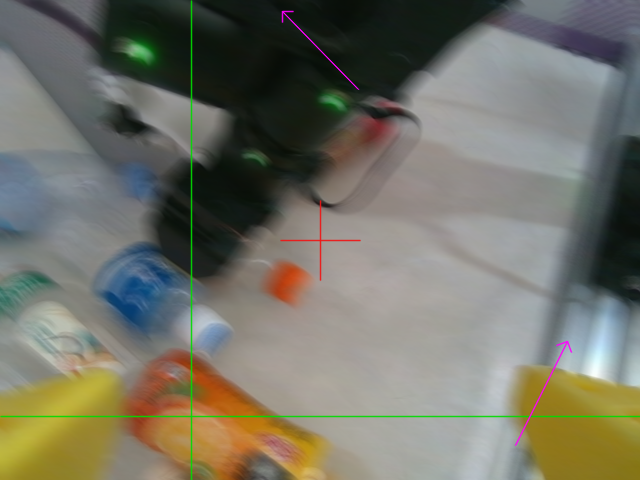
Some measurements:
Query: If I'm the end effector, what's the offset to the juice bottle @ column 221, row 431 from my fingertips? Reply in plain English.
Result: My fingers reach the juice bottle @ column 221, row 431 once I move 5.7 centimeters to the left, 13.8 centimeters down and 9.6 centimeters forward.
